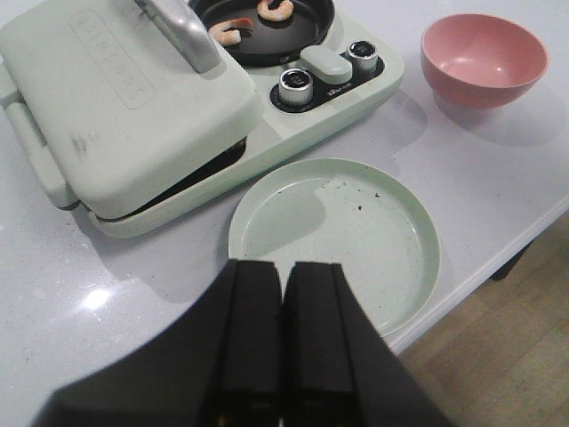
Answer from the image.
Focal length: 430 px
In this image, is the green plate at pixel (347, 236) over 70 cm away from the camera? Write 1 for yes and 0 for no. 0
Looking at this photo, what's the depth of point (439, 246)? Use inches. 14.9 in.
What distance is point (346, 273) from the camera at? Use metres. 0.381 m.
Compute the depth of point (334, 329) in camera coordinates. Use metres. 0.085 m.
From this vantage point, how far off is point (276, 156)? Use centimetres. 41.2 cm.
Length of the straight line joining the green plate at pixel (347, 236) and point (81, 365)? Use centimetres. 24.3 cm.
